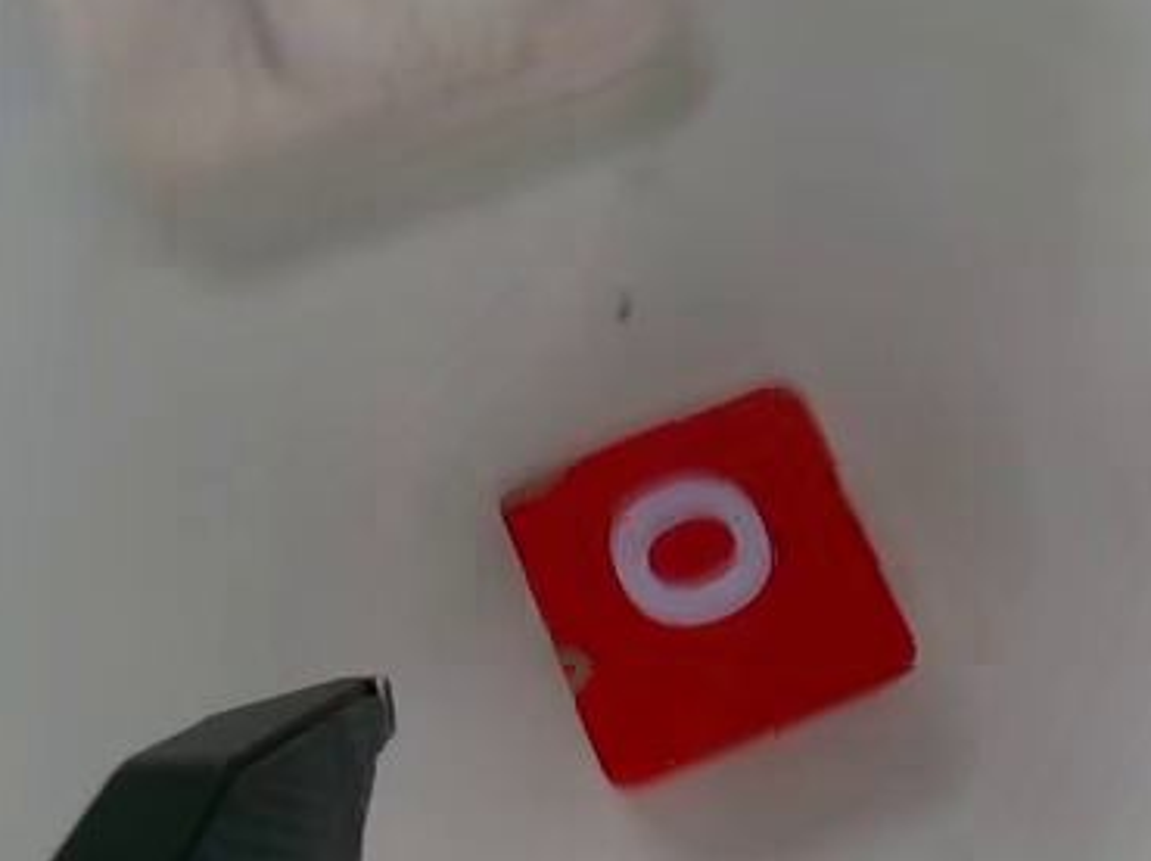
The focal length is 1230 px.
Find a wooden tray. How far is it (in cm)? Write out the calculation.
Pixel: (356, 7)
Opposite edges: (69, 60), (698, 60)
Size in the image = 698 - 69 = 629 px
Actual size ≈ 7.7 cm
Distance from the camera = focal length × actual size / size in the image = 1230 × 7.7 / 629 = 15.1 cm
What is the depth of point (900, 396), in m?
0.16
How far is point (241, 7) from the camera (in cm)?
14.8
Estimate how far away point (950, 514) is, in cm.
15.3
